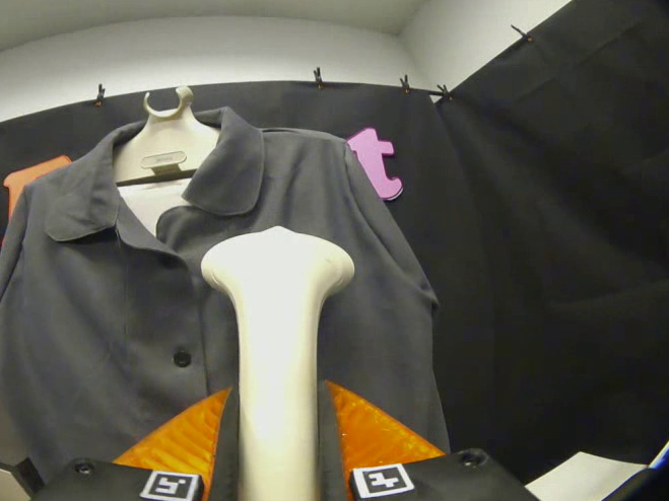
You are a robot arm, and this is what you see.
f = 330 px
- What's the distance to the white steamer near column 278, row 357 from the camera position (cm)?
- 12 centimetres.
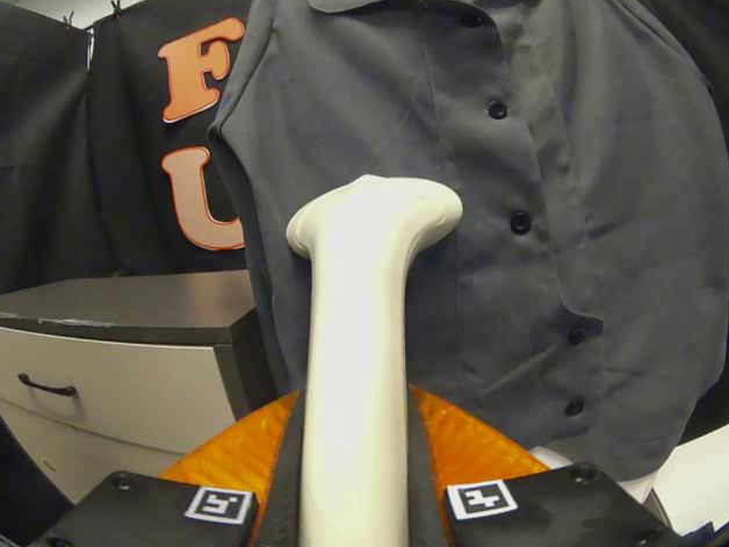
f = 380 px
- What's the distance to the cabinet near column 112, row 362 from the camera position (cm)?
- 30 centimetres.
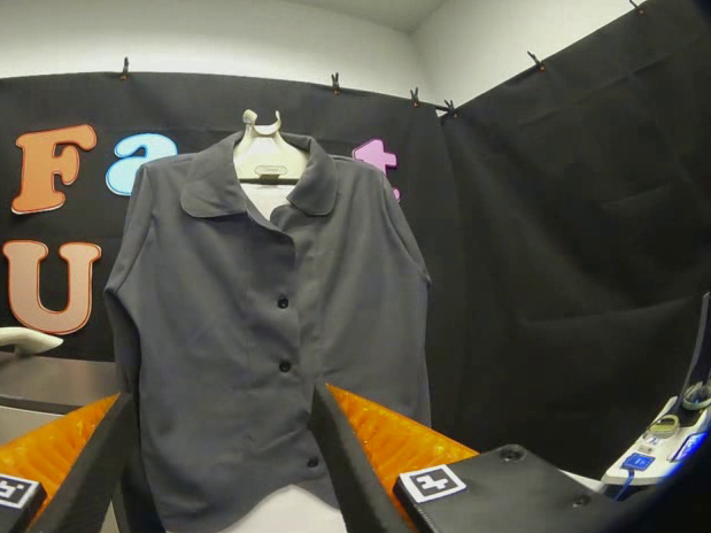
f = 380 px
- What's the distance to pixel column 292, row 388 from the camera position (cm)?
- 47 centimetres.
